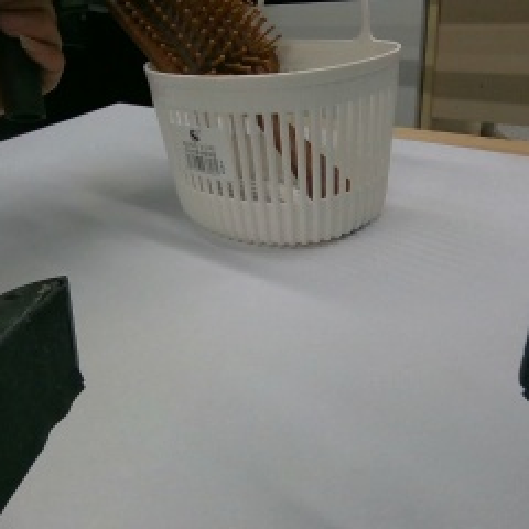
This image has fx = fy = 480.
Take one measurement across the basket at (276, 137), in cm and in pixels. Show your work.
True size ~ 13.7 cm
Edges: (173, 171), (393, 106)
Size in pixels = sqrt((393 - 173)**2 + (171 - 106)**2) = 229 px
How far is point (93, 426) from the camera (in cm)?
18.8
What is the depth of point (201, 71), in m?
0.30
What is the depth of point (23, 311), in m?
0.08
